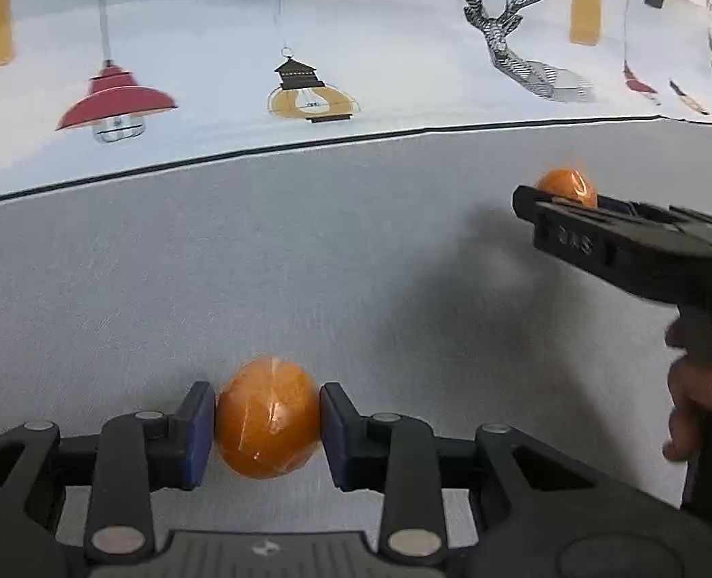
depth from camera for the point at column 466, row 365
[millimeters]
251 mm.

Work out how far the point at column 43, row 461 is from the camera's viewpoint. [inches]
3 in.

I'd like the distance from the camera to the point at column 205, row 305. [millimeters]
234 mm.

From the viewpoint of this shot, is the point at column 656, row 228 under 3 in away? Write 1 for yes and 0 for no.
0

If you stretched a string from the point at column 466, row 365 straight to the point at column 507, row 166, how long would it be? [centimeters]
17 cm.

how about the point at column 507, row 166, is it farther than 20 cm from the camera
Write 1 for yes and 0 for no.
1

